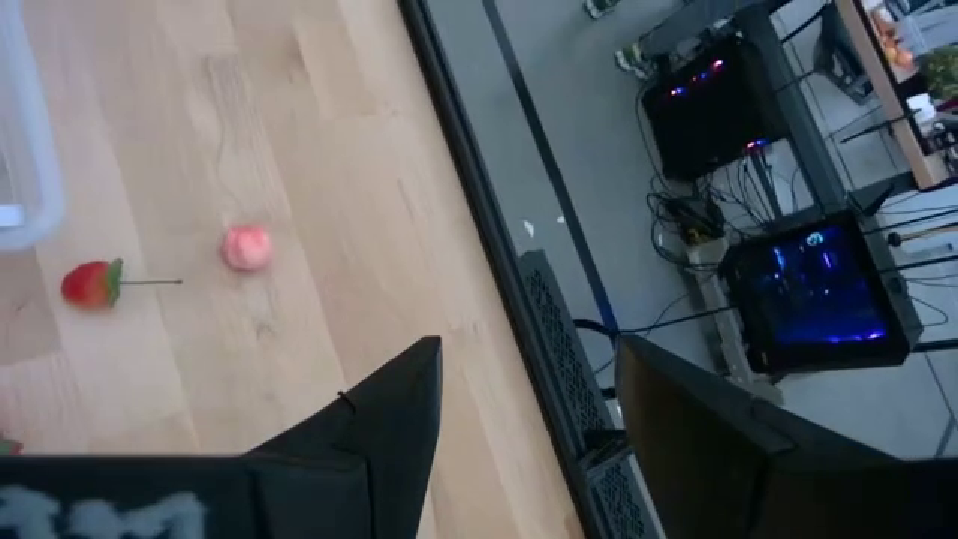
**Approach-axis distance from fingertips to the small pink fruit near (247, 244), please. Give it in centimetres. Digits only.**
19.4

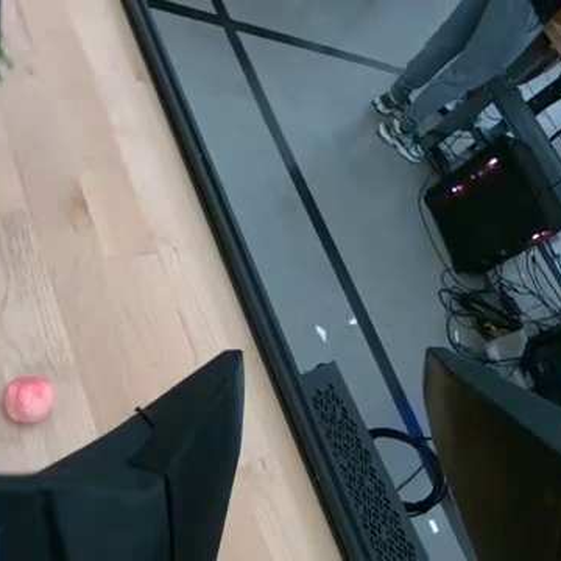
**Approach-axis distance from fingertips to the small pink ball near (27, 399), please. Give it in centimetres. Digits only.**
17.2

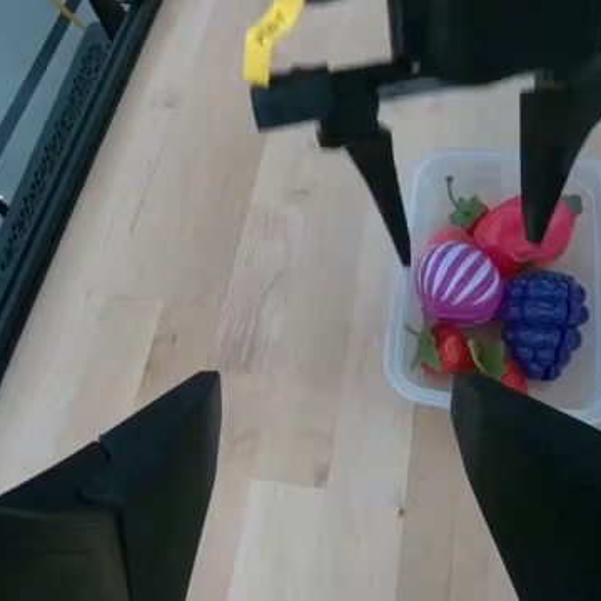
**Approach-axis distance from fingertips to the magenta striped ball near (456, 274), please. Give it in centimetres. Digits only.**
20.6

